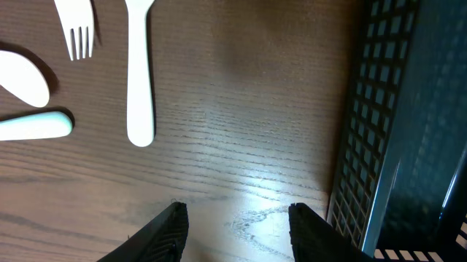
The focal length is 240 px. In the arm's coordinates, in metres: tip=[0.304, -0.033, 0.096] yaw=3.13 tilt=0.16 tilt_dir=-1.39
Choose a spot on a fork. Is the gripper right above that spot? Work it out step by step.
Fork: at (76, 11)
Spot straight below the gripper: (238, 133)
Gap right in the image ≈ -0.118 m
Gap up in the image ≈ 0.094 m
Image right, in the arm's axes = (cos(yaw), sin(yaw)) = (cos(3.13), sin(3.13)) = (-1.000, 0.012)
Image up, in the arm's axes = (-sin(yaw), cos(yaw)) = (-0.012, -1.000)
Move = gap right × image right + gap up × image up = -0.118 × (-1.000, 0.012) + 0.094 × (-0.012, -1.000) = (0.117, -0.095) m
Target = tip + move = (0.304, -0.033) + (0.117, -0.095) = (0.421, -0.128) m
Length of the move = √(0.117² + (-0.095)²) = 0.151 m
Lined up (within 0.02 m)? 0.151 ≥ 0.02, so no
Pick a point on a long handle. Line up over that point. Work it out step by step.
Long handle: at (140, 113)
Spot straight below the gripper: (238, 133)
Gap right in the image ≈ -0.079 m
Gap up in the image ≈ 0.018 m
Image right, in the arm's axes = (cos(yaw), sin(yaw)) = (cos(3.13), sin(3.13)) = (-1.000, 0.012)
Image up, in the arm's axes = (-sin(yaw), cos(yaw)) = (-0.012, -1.000)
Move = gap right × image right + gap up × image up = -0.079 × (-1.000, 0.012) + 0.018 × (-0.012, -1.000) = (0.079, -0.019) m
Target = tip + move = (0.304, -0.033) + (0.079, -0.019) = (0.383, -0.052) m
Length of the move = √(0.079² + (-0.019)²) = 0.081 m
Lined up already (within 0.02 m)? 0.081 ≥ 0.02, so no
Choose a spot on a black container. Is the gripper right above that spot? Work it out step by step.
Black container: at (398, 204)
Spot straight below the gripper: (238, 133)
Gap right in the image ≈ 0.143 m
Gap up in the image ≈ -0.062 m
Image right, in the arm's axes = (cos(yaw), sin(yaw)) = (cos(3.13), sin(3.13)) = (-1.000, 0.012)
Image up, in the arm's axes = (-sin(yaw), cos(yaw)) = (-0.012, -1.000)
Move = gap right × image right + gap up × image up = 0.143 × (-1.000, 0.012) + (-0.062) × (-0.012, -1.000) = (-0.142, 0.064) m
Target = tip + move = (0.304, -0.033) + (-0.142, 0.064) = (0.162, 0.031) m
Length of the move = √((-0.142)² + 0.064²) = 0.156 m
Lined up (within 0.02 m)? 0.156 ≥ 0.02, so no
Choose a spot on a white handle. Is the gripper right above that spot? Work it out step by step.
White handle: at (47, 124)
Spot straight below the gripper: (238, 133)
Gap right in the image ≈ -0.159 m
Gap up in the image ≈ 0.007 m
Image right, in the arm's axes = (cos(yaw), sin(yaw)) = (cos(3.13), sin(3.13)) = (-1.000, 0.012)
Image up, in the arm's axes = (-sin(yaw), cos(yaw)) = (-0.012, -1.000)
Move = gap right × image right + gap up × image up = -0.159 × (-1.000, 0.012) + 0.007 × (-0.012, -1.000) = (0.159, -0.009) m
Target = tip + move = (0.304, -0.033) + (0.159, -0.009) = (0.463, -0.042) m
Length of the move = √(0.159² + (-0.009)²) = 0.159 m
Lined up (within 0.02 m)? 0.159 ≥ 0.02, so no
